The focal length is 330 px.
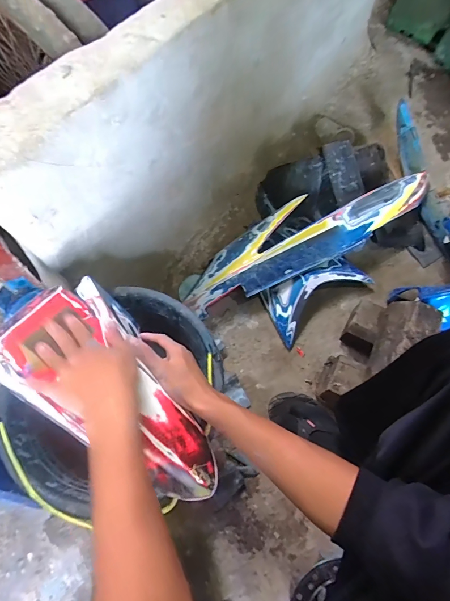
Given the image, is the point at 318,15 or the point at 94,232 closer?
the point at 94,232

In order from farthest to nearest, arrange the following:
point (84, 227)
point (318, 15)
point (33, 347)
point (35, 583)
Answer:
point (318, 15) → point (35, 583) → point (84, 227) → point (33, 347)

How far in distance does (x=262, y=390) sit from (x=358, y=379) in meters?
0.21

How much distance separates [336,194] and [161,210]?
0.44 meters

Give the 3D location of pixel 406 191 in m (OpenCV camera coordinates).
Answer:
(0.442, -0.266, 0.803)

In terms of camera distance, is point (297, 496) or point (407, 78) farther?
point (407, 78)

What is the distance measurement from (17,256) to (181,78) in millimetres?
464

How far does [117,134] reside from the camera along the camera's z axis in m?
0.50

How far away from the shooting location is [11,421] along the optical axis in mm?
490

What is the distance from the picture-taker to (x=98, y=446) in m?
0.32

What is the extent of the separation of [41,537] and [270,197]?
919 millimetres

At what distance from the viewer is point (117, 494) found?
29.1cm

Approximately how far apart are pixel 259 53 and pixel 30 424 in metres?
0.82

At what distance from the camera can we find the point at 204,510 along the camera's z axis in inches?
25.57

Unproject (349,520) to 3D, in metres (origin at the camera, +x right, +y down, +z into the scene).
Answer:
(0.125, 0.220, 0.331)

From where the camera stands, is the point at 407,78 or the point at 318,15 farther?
the point at 407,78

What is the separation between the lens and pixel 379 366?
0.63m

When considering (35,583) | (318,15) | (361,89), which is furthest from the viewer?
(361,89)

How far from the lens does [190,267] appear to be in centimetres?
84.5

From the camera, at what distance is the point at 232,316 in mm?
810

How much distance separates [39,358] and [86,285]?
0.421 ft

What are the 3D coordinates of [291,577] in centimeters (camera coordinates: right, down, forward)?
(12.6, 52.4, 62.4)

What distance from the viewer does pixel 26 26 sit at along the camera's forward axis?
0.50 metres
